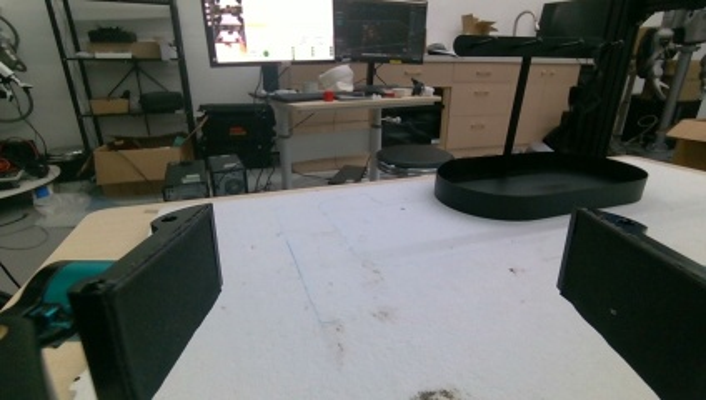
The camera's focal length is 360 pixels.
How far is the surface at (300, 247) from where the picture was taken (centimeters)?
About 34.3 cm.
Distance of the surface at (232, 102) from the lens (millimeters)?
About 2965 mm.
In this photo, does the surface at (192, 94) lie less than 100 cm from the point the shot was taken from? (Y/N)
N.
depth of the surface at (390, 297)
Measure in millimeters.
About 269 mm.
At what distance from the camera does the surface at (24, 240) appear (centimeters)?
About 178.5 cm.
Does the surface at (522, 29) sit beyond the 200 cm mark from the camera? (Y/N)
Y.
